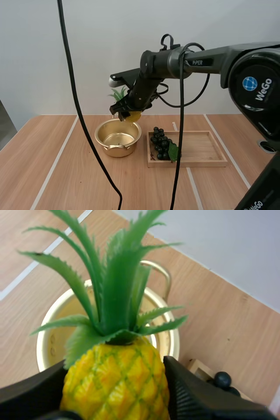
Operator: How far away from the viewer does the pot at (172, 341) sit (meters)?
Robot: 0.193 m.
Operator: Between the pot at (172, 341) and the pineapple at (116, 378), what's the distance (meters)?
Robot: 0.125 m.
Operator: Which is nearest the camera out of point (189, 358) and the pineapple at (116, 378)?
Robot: The pineapple at (116, 378).
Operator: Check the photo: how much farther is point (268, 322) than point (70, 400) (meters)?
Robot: 0.194 m.
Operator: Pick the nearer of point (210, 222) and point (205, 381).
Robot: Point (205, 381).
